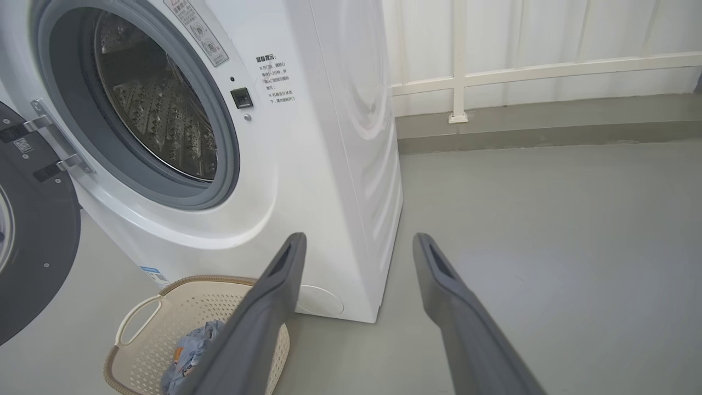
The scene depth at the white railing at 494,76 is 0.904 metres.
The scene depth at the surface at 161,353 is 0.497 metres.
The scene depth at the surface at 315,338 is 0.516 metres.
The scene depth at the surface at 215,180 is 0.389 metres.
The scene depth at the surface at 333,248 is 0.390 metres.
The scene depth at the surface at 375,52 is 0.470 metres.
